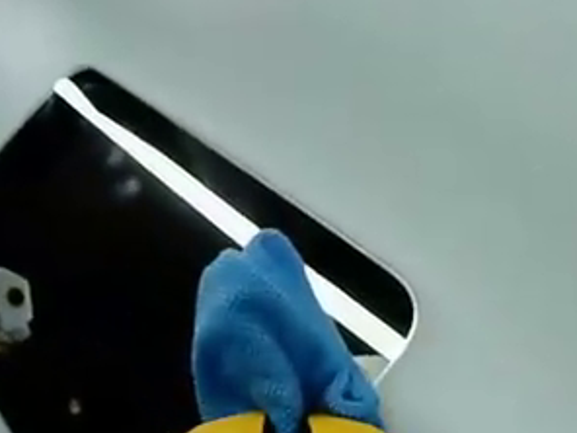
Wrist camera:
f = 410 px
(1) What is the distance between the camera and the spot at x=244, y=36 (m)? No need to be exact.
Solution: It's 0.21 m away.
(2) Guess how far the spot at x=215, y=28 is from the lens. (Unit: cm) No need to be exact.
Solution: It's 21 cm away.
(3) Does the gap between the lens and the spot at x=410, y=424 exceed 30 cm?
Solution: No.
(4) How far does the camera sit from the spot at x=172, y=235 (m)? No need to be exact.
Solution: Looks like 0.16 m.
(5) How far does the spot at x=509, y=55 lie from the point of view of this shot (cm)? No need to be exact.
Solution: 18 cm from the camera.
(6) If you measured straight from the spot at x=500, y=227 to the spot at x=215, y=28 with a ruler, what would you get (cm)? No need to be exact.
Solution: Straight line: 18 cm.
